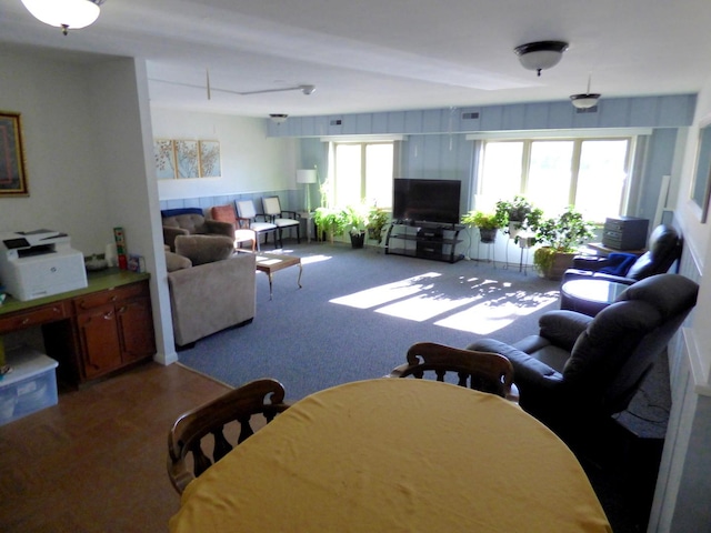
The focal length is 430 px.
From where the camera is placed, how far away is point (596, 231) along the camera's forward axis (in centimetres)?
608

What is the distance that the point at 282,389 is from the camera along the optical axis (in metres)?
1.67

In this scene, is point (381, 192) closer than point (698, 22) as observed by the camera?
No

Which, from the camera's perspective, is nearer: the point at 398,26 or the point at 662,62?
the point at 398,26

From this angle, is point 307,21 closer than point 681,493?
No

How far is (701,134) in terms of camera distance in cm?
380

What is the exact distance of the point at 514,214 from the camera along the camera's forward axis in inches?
242

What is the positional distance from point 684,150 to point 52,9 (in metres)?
6.26

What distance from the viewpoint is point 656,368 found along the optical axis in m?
3.50

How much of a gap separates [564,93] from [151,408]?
202 inches

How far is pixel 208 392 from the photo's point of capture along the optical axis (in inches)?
124

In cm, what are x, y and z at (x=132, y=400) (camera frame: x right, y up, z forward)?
(-158, -95, 307)

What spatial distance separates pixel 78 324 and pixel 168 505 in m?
1.60

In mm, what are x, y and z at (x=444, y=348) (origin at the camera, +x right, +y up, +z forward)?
(401, -366, 1941)

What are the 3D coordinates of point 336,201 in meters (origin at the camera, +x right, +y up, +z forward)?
(-0.39, 1.31, 8.73)

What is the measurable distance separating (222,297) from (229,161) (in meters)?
4.50

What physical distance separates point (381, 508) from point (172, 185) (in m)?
6.93

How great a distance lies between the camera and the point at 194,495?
117 cm

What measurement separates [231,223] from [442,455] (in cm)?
638

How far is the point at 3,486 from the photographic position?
2.24 meters

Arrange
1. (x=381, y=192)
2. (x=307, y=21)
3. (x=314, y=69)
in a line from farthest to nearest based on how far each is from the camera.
1. (x=381, y=192)
2. (x=314, y=69)
3. (x=307, y=21)

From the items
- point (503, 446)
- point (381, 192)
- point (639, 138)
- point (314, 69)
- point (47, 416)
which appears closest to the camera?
point (503, 446)

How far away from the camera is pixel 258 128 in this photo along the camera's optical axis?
8297 mm
